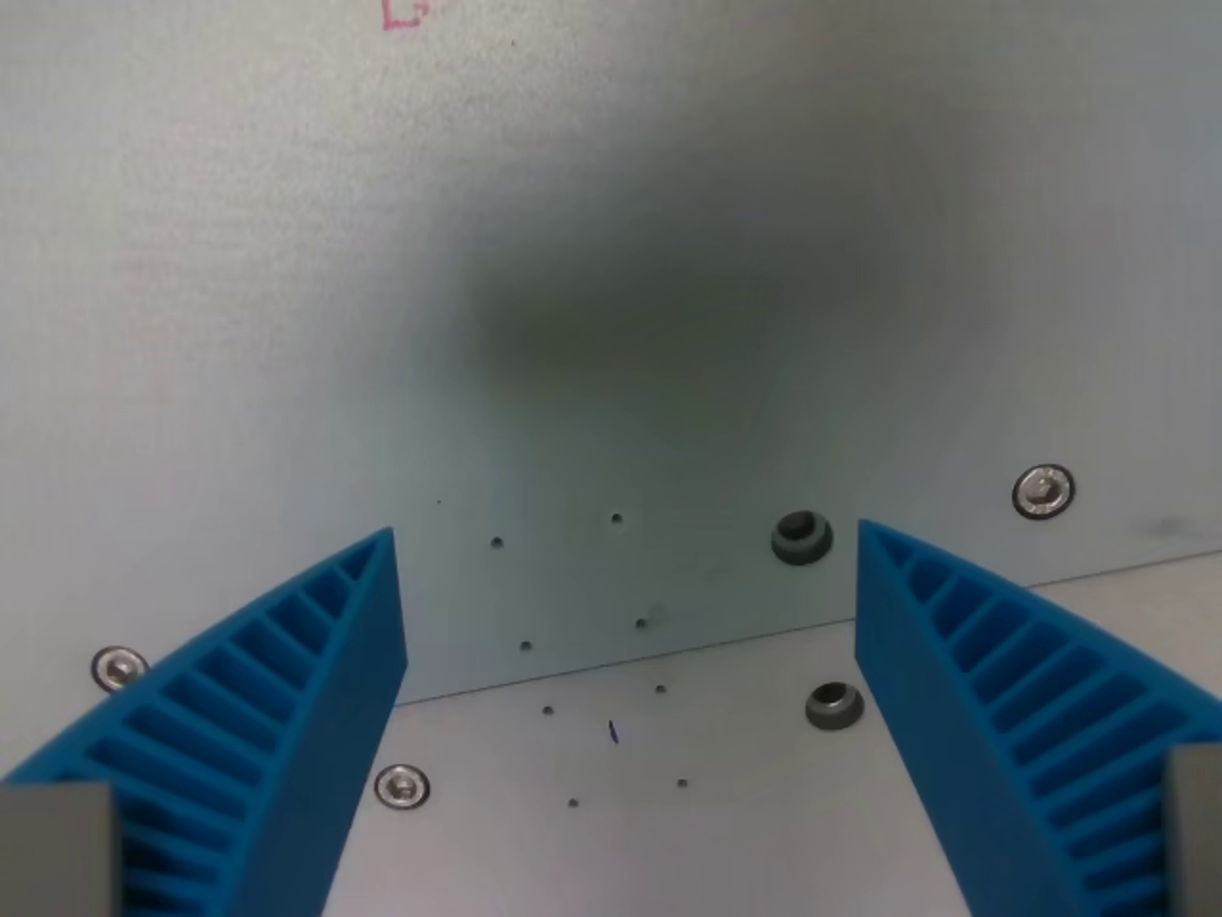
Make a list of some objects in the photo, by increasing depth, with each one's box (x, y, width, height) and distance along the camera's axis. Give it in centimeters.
- silver metal screw: [1012, 464, 63, 56]; 34.1 cm
- black rubber grommet: [771, 510, 63, 55]; 34.5 cm
- silver metal screw: [92, 646, 57, 47]; 35.9 cm
- black rubber grommet: [806, 682, 59, 50]; 36.9 cm
- silver metal screw: [374, 764, 58, 46]; 37.9 cm

